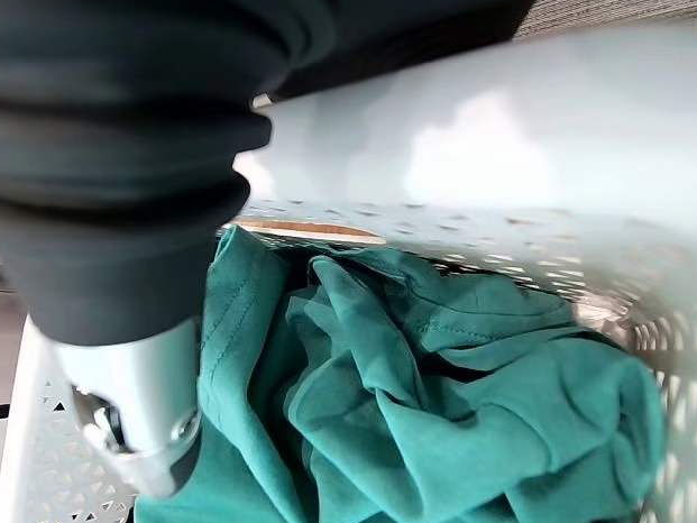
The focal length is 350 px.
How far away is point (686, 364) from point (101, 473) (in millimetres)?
278

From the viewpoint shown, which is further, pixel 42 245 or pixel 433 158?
pixel 433 158

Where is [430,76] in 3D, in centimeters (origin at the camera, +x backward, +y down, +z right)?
(-6.3, -3.2, 1.4)

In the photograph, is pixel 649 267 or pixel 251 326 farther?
pixel 251 326

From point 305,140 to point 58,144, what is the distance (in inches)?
1.82

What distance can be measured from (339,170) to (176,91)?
37 millimetres

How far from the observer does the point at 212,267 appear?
14.4 cm

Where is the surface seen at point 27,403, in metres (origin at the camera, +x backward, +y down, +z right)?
(-0.167, 0.071, -0.160)

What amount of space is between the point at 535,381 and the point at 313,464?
76 mm

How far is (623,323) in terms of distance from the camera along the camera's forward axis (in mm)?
143

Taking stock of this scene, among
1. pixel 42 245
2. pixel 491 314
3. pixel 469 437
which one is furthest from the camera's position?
pixel 491 314

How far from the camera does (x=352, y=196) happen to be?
78 mm

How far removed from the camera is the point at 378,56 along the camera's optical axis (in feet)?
0.225

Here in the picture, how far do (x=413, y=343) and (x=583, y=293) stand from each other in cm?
6.1

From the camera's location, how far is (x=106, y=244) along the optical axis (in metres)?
0.048

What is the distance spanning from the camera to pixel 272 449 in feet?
0.411

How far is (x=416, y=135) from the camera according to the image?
0.066 metres

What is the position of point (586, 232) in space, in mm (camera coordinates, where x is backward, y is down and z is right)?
(-67, -5, 43)

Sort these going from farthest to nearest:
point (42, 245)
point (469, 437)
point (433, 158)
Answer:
point (469, 437) > point (433, 158) > point (42, 245)

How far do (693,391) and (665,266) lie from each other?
44 millimetres

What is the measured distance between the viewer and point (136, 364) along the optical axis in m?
0.061

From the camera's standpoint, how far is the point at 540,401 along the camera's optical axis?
0.105 m

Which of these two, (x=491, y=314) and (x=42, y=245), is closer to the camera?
(x=42, y=245)
